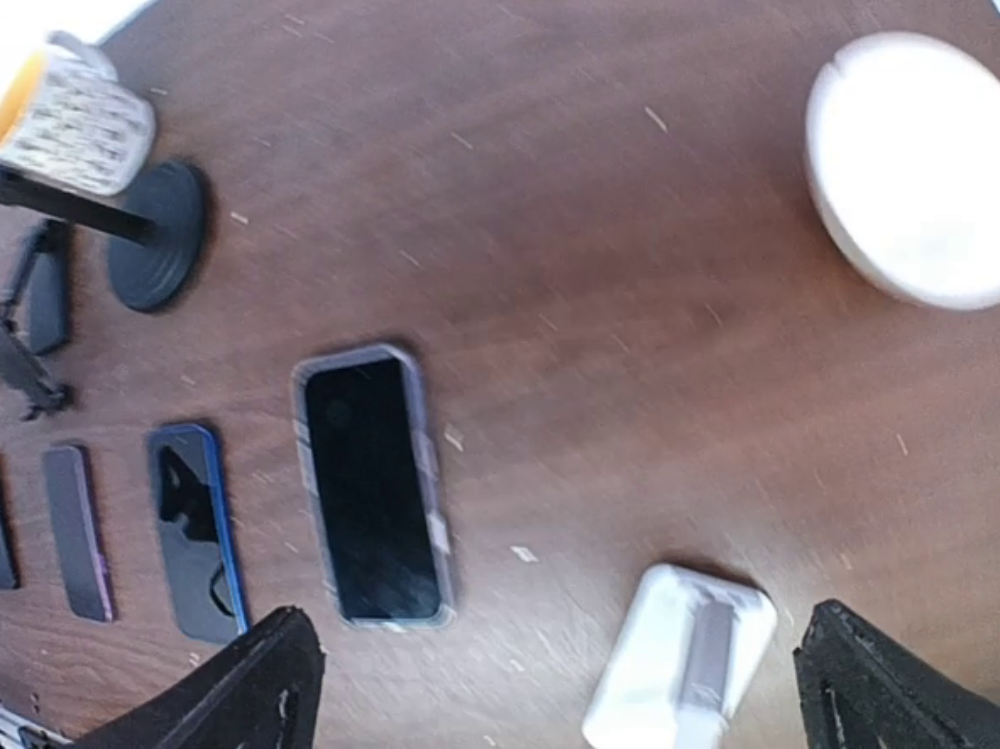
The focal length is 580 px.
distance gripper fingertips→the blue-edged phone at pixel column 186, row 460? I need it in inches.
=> approx 12.8 in
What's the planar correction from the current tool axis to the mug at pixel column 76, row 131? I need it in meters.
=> To line the gripper up with the mug at pixel column 76, row 131 in its own frame, it should move 0.337 m left and 0.105 m up.
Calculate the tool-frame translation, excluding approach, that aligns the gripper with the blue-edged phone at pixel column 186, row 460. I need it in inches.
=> The gripper should go 9.3 in left and 4.4 in down.
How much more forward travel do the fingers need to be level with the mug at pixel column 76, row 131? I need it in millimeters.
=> It's 262 mm.
